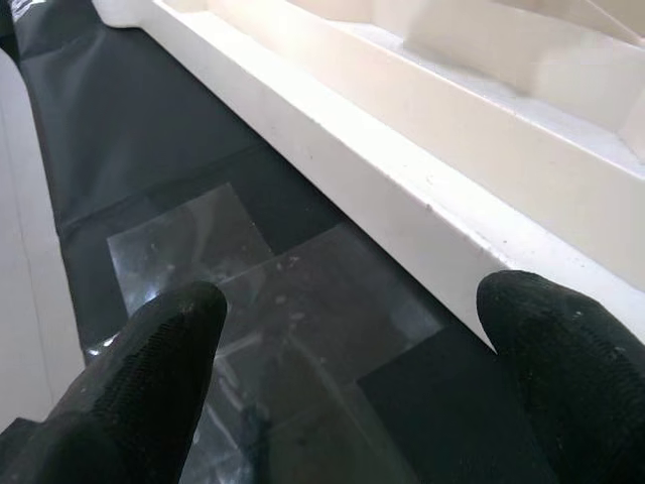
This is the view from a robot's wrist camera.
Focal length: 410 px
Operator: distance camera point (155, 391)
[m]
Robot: 0.067 m from the camera.
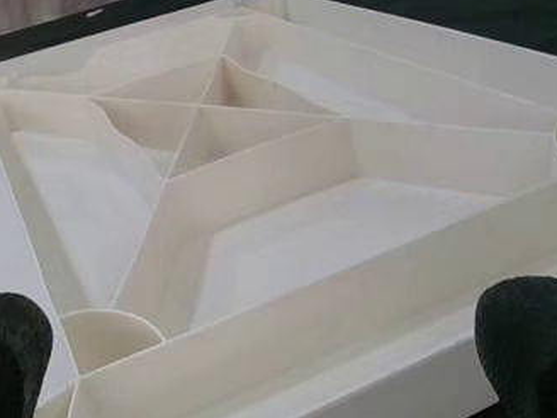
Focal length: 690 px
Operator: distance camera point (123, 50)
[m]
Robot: 0.539 m from the camera.
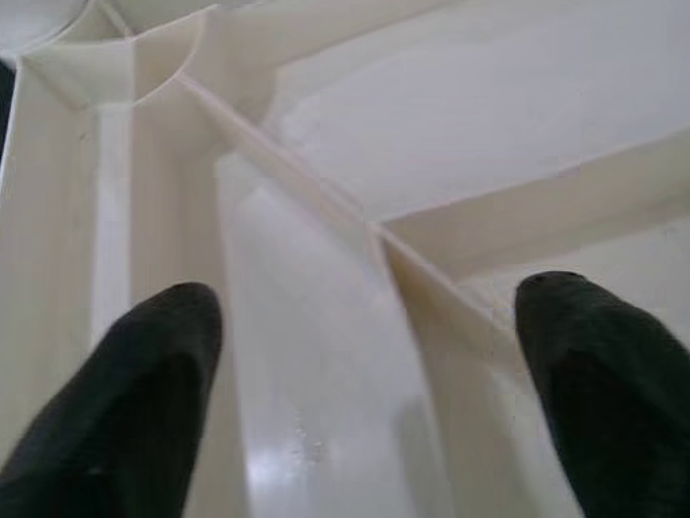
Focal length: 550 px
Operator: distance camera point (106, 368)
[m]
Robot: 0.070 m from the camera.
